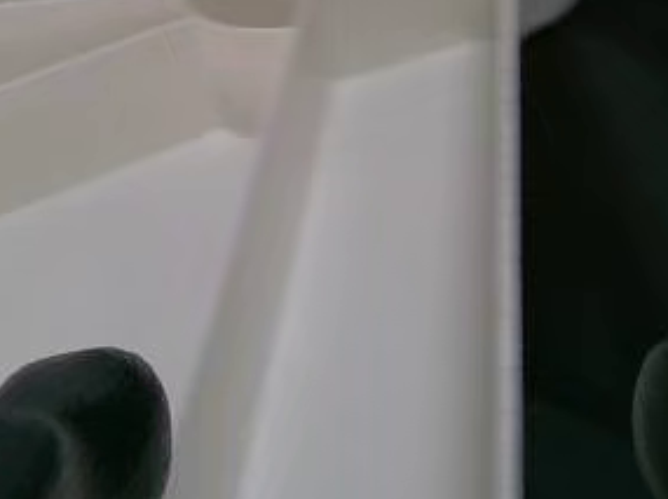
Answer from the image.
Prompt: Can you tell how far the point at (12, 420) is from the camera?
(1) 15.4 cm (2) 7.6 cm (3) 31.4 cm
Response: (2)

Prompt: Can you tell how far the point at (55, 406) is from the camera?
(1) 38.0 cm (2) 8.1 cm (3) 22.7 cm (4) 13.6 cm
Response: (2)

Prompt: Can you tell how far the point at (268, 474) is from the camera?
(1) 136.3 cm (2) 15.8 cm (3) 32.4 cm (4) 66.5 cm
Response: (2)

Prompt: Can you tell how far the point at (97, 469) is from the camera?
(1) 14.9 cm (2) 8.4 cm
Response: (2)

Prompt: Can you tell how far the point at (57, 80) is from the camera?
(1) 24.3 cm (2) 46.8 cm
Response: (1)

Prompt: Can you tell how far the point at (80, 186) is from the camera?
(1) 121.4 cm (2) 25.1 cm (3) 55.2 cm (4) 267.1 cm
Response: (2)

